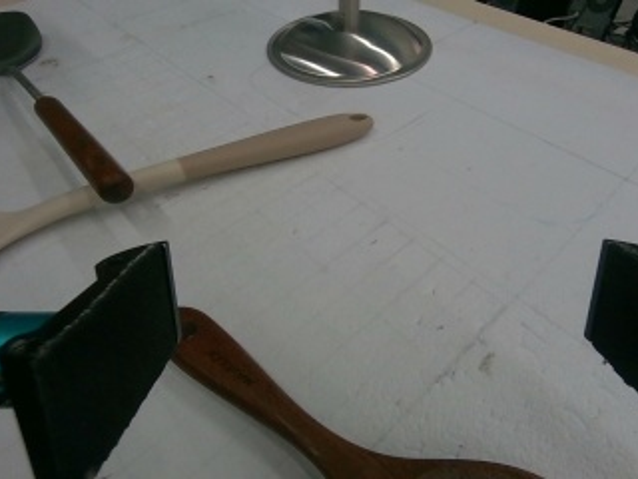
### What is the distance between the point at (573, 182) and the brown wooden spoon seen at (252, 390), measured point to point in mm? Format: JSON
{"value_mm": 219}

### Which one's further back, the brown wooden spoon seen at (252, 390) or the point at (627, 194)? Format: JSON
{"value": "point at (627, 194)"}

### Of the point at (627, 342) and the point at (60, 160), which has the smaller depth? Format: JSON
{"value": "point at (627, 342)"}

### what's the real distance the point at (537, 90) to the point at (82, 190)
I need it in mm. Format: JSON
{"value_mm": 321}

### Give me the range from the camera to the point at (154, 108). I need it in mm. Format: JSON
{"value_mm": 335}

### From the camera, how far is the point at (82, 190) in mm? Format: JSON
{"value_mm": 249}

